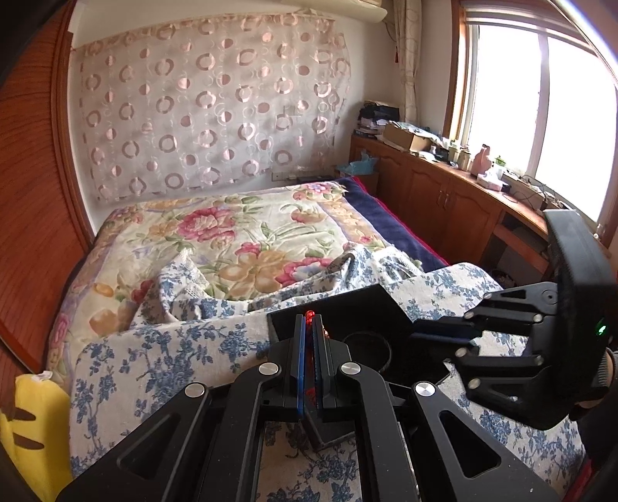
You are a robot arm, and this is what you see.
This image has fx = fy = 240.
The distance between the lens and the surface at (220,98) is 1.393 meters.
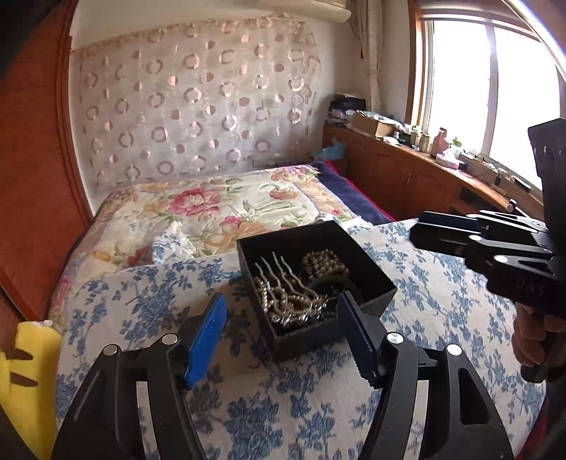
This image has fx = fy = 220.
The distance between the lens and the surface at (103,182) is 1.485 meters.
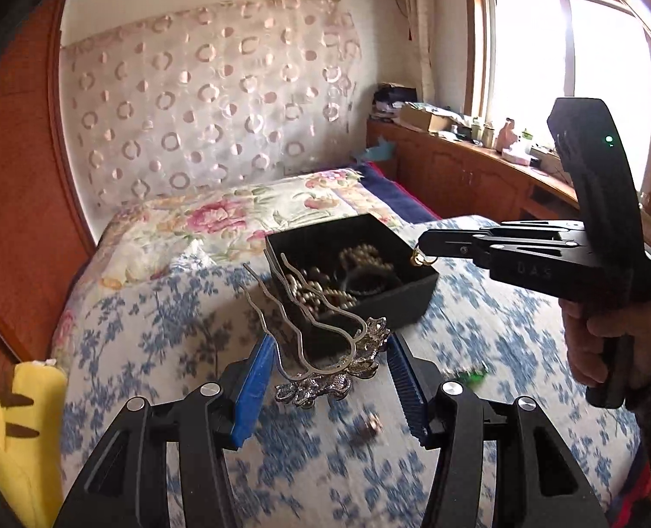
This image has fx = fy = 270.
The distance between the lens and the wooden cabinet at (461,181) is 1.379 meters.
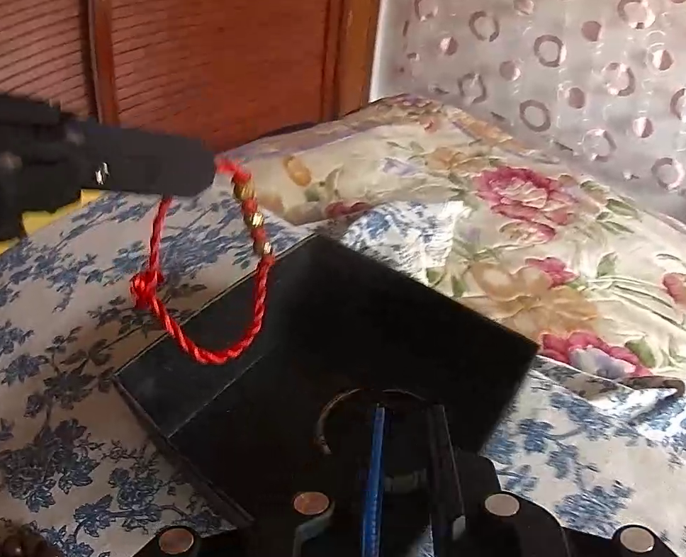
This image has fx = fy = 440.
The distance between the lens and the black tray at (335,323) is 0.233 meters.
